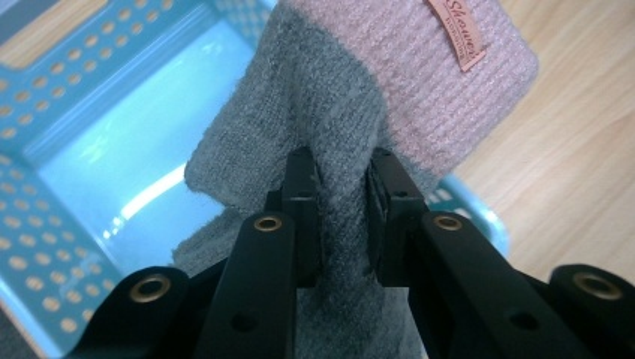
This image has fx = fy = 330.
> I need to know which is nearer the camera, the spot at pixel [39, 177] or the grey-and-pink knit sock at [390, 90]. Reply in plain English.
The nearer one is the grey-and-pink knit sock at [390, 90].
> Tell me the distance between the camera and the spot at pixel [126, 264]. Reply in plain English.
Estimated at 0.245 m.
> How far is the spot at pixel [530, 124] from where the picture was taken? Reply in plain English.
Around 0.265 m.
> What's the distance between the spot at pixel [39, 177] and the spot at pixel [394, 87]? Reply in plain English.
It comes to 0.289 m.
